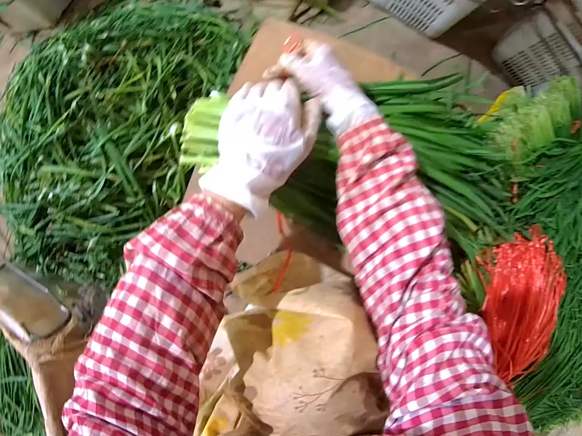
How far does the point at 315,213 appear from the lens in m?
0.35

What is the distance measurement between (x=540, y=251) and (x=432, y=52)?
0.61m

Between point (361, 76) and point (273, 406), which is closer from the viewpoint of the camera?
point (273, 406)

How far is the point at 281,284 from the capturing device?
12.88 inches

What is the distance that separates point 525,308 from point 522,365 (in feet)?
0.40

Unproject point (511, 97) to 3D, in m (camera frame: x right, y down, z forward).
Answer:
(0.641, -0.373, 0.647)

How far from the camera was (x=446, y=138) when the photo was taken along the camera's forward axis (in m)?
0.34

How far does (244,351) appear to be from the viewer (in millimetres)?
276

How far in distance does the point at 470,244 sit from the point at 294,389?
0.39m

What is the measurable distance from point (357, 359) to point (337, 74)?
28.0 cm

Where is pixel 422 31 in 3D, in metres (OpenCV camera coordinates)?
(0.366, -0.541, 0.666)

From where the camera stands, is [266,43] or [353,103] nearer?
[353,103]

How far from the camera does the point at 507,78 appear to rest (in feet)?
2.21

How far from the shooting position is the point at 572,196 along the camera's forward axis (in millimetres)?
424

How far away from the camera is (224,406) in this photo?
1.129 ft

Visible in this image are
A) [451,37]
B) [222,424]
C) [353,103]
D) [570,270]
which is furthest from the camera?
[451,37]

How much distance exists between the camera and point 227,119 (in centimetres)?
27.7

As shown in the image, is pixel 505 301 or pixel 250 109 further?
pixel 505 301

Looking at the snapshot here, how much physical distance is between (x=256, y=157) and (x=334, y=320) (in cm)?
16.3

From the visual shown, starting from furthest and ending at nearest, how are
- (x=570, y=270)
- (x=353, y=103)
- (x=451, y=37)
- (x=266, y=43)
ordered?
(x=451, y=37)
(x=570, y=270)
(x=266, y=43)
(x=353, y=103)

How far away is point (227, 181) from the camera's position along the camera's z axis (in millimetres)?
255

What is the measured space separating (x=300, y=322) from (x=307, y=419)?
9.5 centimetres

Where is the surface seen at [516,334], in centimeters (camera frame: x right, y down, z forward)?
(42.8, 21.1, 41.0)
